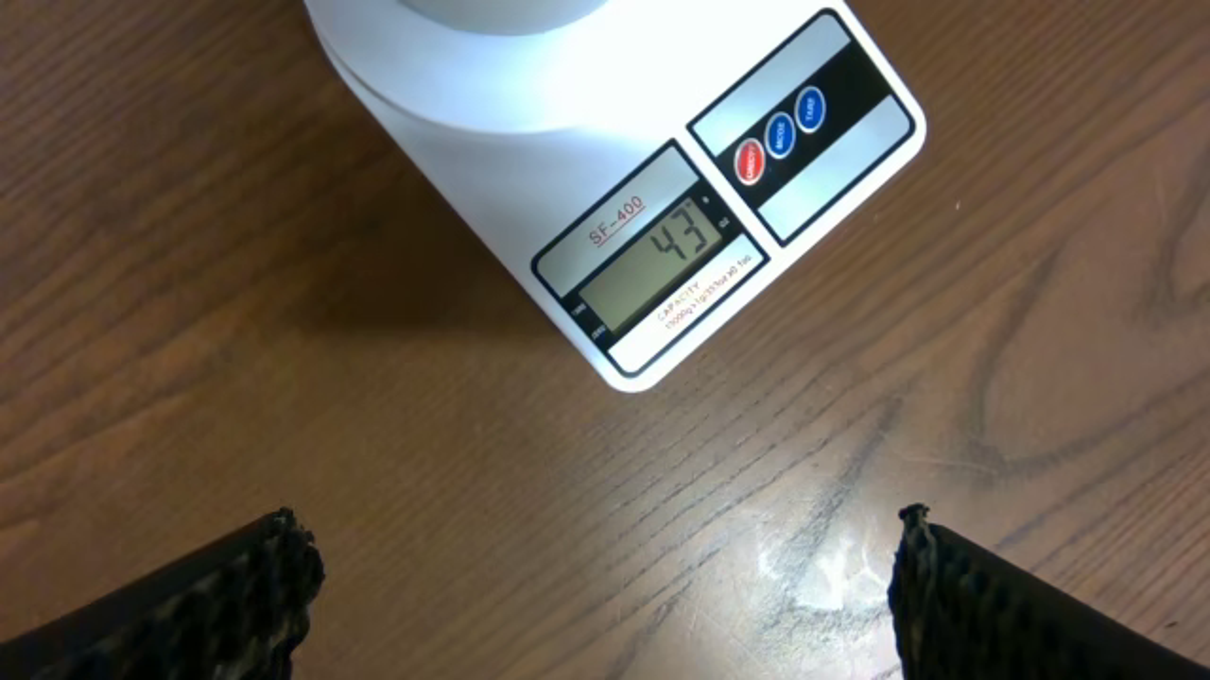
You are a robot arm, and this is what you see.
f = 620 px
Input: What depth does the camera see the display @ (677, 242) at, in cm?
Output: 21.7 centimeters
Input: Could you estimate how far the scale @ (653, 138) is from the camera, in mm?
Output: 213 millimeters
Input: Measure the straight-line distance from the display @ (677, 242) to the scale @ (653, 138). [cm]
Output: 3.7 centimeters
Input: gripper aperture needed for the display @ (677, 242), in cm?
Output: 1.9 centimeters
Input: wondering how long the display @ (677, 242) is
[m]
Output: 0.051 meters
